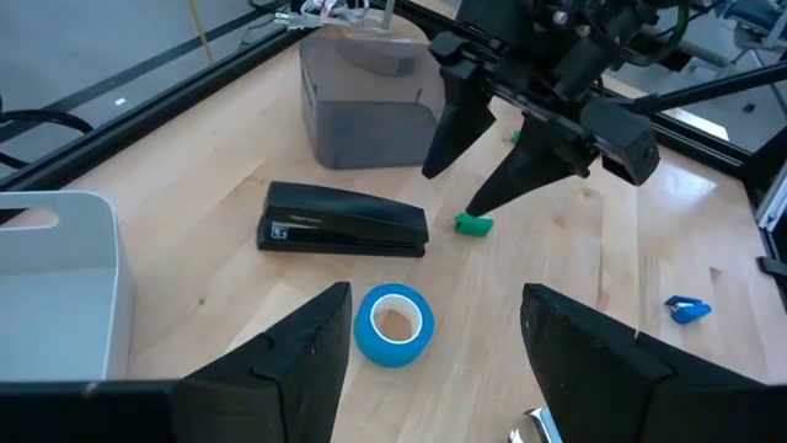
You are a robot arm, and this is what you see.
the black stapler located at (344, 230) forward distance from tips along the approach axis	230 millimeters.
side shift to align with the black stapler located at (344, 230)	Left by 56 millimeters.
